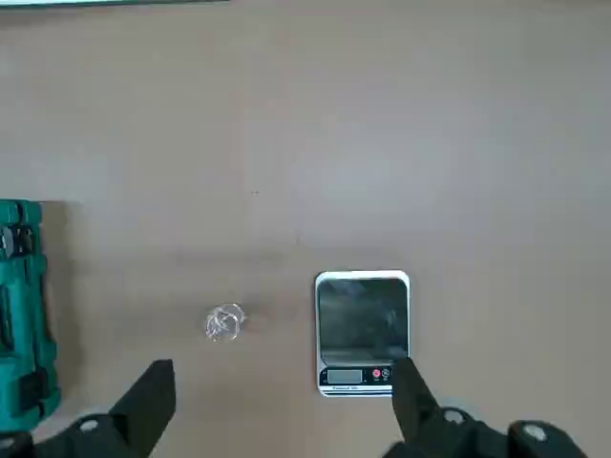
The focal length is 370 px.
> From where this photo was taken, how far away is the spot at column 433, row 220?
0.588 m
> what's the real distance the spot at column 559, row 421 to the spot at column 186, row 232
0.683 m
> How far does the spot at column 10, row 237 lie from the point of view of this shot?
0.532 m
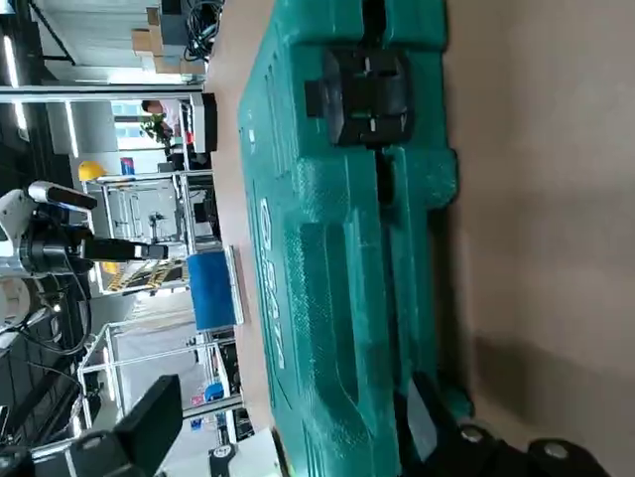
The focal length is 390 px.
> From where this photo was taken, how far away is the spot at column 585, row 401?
0.155 m
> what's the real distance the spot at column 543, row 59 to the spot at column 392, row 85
0.065 m
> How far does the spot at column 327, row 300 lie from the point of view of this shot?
0.218 m
